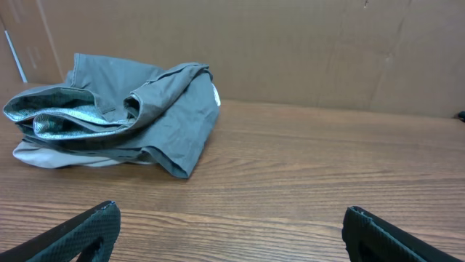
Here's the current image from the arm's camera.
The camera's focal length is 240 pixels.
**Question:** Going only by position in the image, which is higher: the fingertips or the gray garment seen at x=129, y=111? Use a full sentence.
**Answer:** In the image, the gray garment seen at x=129, y=111 appears higher than the fingertips.

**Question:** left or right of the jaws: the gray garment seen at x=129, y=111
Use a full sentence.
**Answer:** To grasp the gray garment seen at x=129, y=111, the jaws have to slide left.

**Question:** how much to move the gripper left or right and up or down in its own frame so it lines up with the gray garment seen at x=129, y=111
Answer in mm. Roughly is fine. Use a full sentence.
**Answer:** To line the gripper up with the gray garment seen at x=129, y=111 in its own frame, it should move 134 mm to the left and 39 mm down.

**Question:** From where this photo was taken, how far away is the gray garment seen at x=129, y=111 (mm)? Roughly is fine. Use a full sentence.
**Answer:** The image puts the gray garment seen at x=129, y=111 at a depth of 305 mm.

